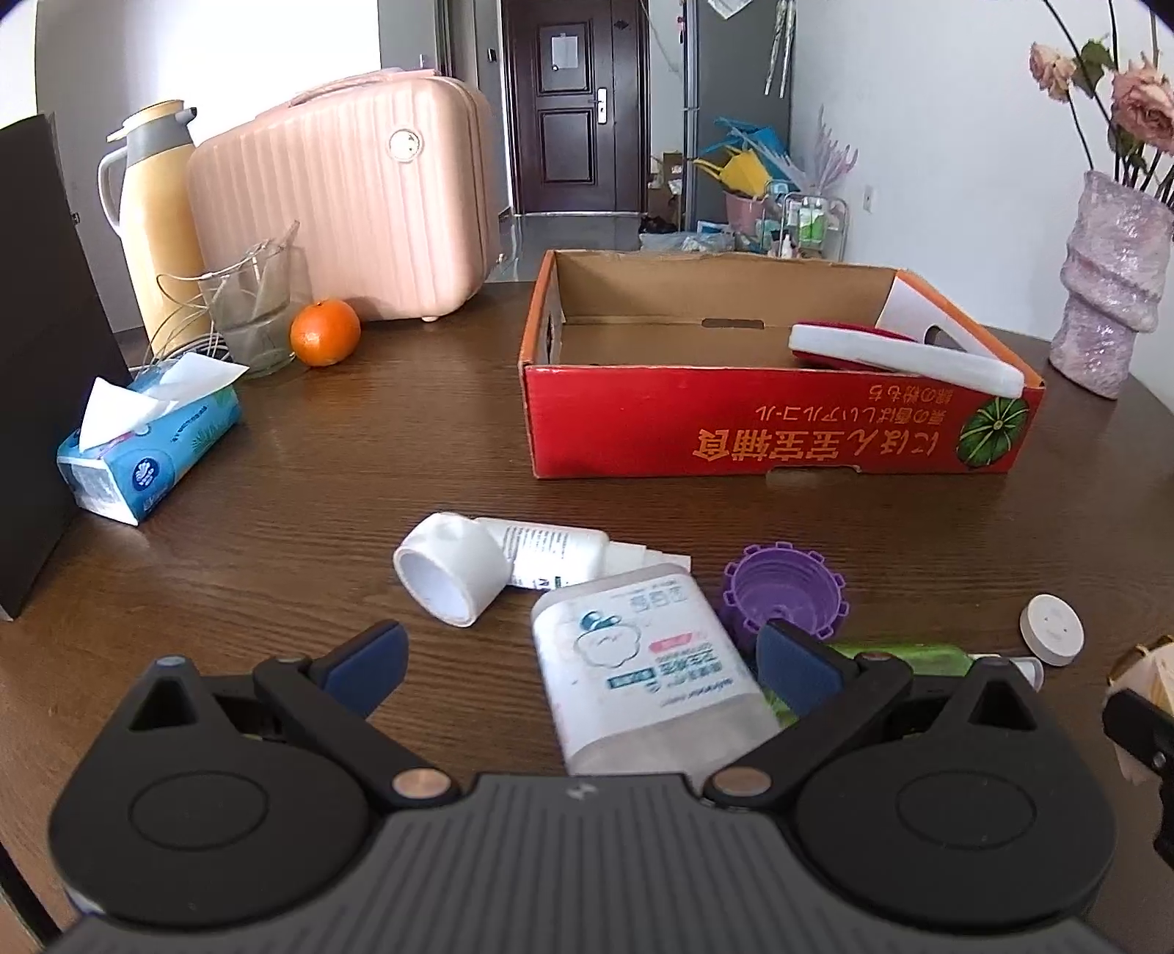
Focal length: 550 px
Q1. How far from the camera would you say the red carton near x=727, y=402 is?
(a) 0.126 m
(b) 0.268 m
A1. b

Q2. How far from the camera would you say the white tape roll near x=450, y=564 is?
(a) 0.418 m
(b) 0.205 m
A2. b

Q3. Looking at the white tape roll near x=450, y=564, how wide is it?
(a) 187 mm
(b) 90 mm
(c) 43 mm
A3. c

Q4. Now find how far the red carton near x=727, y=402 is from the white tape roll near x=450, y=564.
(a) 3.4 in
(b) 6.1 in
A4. b

